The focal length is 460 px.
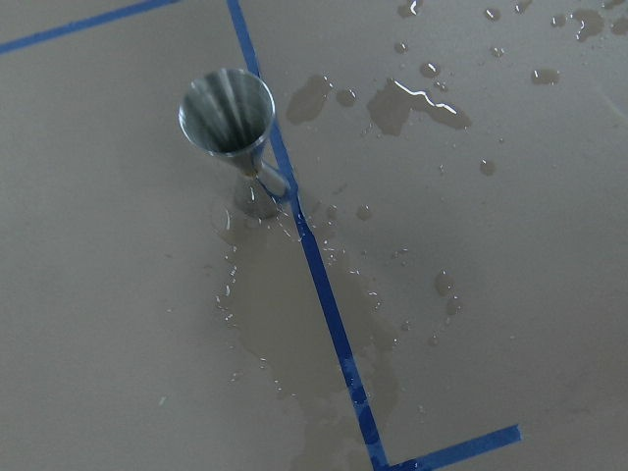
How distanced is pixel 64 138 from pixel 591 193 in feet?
1.317

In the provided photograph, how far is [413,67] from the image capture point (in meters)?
0.360

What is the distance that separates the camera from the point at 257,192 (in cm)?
32.1

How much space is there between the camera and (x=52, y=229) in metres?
0.342

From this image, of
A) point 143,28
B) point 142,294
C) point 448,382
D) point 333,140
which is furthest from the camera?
point 143,28

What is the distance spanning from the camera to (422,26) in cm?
36.8

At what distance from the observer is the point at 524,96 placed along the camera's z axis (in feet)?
1.150

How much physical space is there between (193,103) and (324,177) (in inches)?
5.13

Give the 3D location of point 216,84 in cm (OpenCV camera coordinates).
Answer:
(-5.1, -7.9, 23.6)

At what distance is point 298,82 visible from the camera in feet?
1.184

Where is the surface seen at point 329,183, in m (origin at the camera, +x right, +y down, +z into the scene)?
(0.011, -0.040, 0.341)

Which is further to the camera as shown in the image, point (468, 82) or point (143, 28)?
point (143, 28)

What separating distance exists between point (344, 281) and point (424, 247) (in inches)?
2.44

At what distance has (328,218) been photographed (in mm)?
334

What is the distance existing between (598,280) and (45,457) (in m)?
0.396

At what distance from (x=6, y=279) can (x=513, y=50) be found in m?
0.425

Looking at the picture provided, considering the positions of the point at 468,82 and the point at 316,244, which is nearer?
the point at 316,244

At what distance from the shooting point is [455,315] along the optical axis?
315mm

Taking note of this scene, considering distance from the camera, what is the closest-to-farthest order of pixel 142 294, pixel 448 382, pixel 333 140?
1. pixel 448 382
2. pixel 142 294
3. pixel 333 140

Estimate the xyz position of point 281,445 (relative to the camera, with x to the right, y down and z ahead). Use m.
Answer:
(-0.022, 0.137, 0.301)

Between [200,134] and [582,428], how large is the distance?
0.299 meters

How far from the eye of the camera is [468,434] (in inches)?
11.72
